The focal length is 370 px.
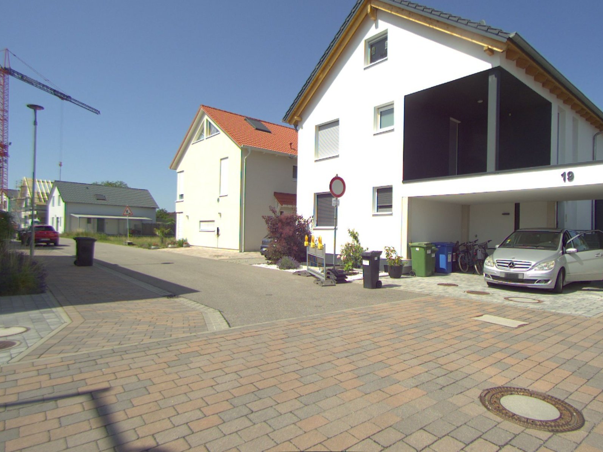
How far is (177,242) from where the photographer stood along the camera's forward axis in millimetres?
26221

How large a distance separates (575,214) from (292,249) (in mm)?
11880

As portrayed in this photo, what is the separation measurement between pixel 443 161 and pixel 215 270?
9360 mm

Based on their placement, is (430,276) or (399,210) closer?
(430,276)

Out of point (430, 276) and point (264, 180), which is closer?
point (430, 276)

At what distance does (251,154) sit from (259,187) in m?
1.83

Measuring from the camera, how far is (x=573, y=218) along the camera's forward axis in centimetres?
1457

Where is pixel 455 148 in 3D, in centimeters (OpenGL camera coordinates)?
(636, 305, -1498)

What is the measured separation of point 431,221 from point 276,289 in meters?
7.54

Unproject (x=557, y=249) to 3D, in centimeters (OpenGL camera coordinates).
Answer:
(646, -58, -898)

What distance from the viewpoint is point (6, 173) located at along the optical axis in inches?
2435

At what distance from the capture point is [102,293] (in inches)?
319

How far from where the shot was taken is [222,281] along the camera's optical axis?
1025 cm

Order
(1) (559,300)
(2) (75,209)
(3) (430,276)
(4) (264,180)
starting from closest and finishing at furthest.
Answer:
(1) (559,300)
(3) (430,276)
(4) (264,180)
(2) (75,209)

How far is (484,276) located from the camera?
945 cm

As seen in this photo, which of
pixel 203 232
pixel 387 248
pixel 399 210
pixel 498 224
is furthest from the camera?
pixel 203 232

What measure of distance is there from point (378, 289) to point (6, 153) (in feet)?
239

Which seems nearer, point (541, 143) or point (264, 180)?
point (541, 143)

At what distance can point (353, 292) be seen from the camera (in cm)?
843

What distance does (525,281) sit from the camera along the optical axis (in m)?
8.60

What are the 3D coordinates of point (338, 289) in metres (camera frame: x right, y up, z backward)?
(0.90, -1.46, -8.81)

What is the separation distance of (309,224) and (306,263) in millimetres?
2820

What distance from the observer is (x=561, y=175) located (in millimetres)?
8723
